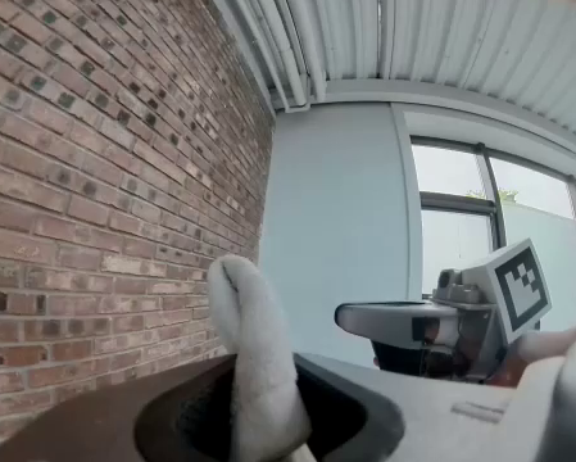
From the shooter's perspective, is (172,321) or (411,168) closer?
(172,321)

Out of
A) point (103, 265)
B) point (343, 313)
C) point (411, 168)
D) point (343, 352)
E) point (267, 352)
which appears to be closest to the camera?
point (267, 352)

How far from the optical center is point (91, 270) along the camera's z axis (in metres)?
0.335

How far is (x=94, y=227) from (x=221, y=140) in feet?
2.424

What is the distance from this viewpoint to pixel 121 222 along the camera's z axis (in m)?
0.430

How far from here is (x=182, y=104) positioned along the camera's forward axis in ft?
2.109

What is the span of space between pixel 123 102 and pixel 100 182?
0.260 m

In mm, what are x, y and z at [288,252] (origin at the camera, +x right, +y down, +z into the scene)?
(2, 152, 1393)

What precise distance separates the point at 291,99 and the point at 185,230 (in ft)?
4.758

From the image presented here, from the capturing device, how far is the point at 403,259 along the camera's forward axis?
1.212 m

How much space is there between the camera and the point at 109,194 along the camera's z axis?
395mm

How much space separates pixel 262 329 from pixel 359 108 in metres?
2.041

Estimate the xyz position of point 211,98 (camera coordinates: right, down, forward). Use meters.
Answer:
(-0.347, -0.654, 0.813)

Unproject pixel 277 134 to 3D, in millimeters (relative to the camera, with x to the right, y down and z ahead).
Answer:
(-79, -892, 1719)

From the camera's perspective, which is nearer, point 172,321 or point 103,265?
point 103,265

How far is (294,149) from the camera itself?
1627 mm

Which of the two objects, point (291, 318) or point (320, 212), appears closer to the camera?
point (291, 318)

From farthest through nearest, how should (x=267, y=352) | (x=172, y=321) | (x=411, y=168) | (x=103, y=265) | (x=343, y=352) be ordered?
(x=411, y=168)
(x=343, y=352)
(x=172, y=321)
(x=103, y=265)
(x=267, y=352)

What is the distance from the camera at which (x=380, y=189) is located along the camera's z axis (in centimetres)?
137.9

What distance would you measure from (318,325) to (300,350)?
0.727 ft

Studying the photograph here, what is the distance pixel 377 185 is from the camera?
1390 millimetres

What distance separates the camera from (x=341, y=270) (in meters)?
1.282

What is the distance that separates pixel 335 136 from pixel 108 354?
191.2cm
